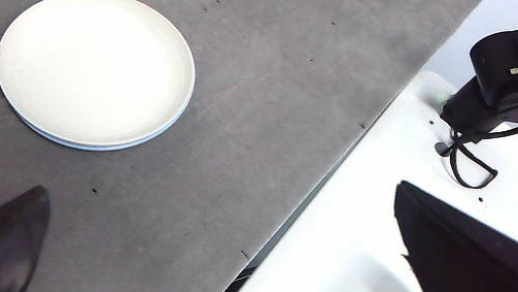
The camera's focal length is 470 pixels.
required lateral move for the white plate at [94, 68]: left
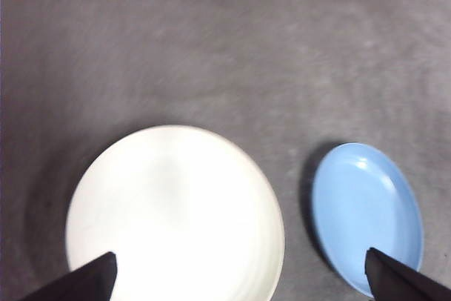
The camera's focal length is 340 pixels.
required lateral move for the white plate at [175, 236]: left
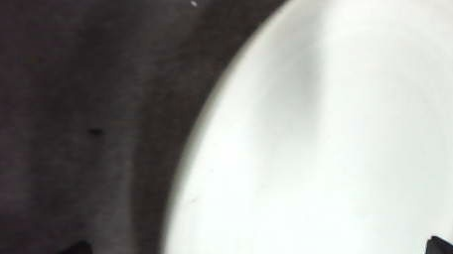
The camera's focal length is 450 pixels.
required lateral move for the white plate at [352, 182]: right
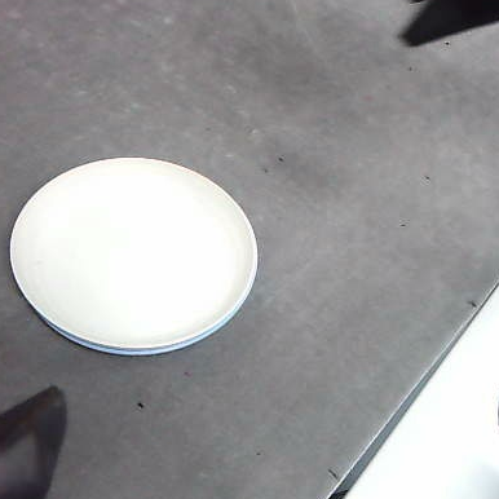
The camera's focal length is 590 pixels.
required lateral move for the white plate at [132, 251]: left
